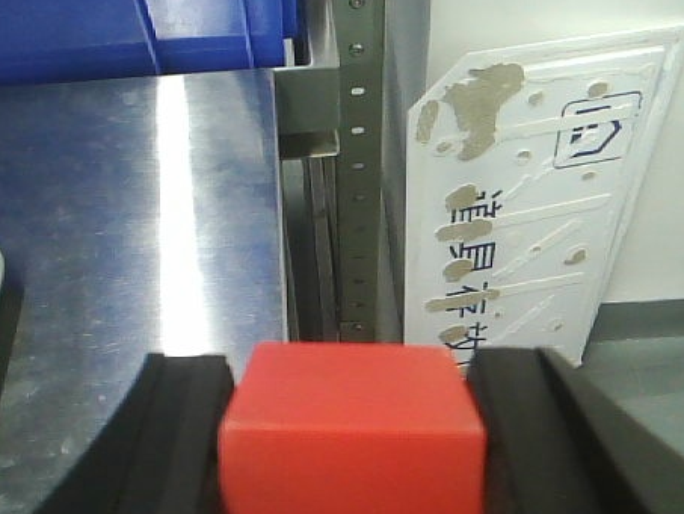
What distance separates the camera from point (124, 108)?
0.48m

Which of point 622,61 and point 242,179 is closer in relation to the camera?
point 242,179

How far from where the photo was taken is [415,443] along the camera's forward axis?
92 millimetres

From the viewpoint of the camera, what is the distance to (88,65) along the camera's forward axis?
50.1 centimetres

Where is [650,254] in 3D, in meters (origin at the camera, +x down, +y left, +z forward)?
(-0.004, -0.444, 1.087)

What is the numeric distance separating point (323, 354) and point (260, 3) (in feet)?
1.37

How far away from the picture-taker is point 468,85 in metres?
0.77

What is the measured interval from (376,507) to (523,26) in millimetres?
731

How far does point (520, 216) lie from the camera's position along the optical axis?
0.93 metres

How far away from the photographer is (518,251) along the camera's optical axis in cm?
98.0

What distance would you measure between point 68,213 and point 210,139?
94 mm

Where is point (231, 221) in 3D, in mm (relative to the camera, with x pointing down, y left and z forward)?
(-20, 61, 413)

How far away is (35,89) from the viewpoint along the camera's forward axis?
1.618 feet

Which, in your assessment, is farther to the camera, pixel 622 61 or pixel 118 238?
pixel 622 61

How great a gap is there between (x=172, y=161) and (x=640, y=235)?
792 mm

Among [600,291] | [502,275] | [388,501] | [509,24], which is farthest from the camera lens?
[600,291]

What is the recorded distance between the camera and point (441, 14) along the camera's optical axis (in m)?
0.73

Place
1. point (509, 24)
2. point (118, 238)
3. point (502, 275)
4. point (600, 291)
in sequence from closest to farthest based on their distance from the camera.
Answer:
point (118, 238) → point (509, 24) → point (502, 275) → point (600, 291)

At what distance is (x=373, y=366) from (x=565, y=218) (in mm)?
896

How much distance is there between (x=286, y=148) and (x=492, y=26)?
0.956 ft

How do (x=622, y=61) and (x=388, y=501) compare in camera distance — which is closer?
(x=388, y=501)

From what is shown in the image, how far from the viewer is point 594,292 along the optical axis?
42.56 inches

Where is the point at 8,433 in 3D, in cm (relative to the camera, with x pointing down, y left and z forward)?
(7.6, 14.5, 33.7)
